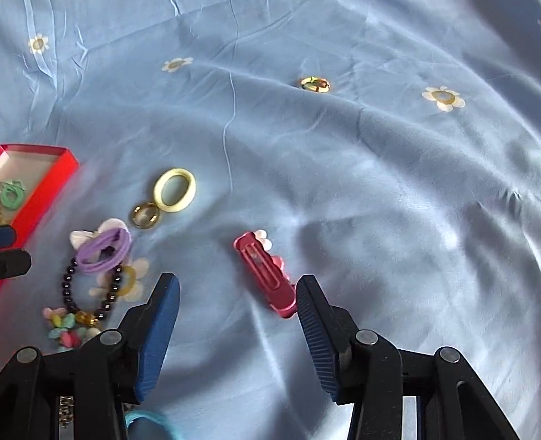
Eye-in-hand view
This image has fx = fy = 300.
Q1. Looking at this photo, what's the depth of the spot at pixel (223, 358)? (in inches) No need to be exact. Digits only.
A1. 6

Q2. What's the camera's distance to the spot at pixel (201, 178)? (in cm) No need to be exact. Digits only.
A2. 23

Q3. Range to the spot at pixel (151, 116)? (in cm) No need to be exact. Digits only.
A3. 27

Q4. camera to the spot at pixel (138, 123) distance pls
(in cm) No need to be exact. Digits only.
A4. 27

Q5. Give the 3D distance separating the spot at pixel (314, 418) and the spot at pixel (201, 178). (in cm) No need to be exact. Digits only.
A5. 19

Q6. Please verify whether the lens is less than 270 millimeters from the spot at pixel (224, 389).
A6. yes

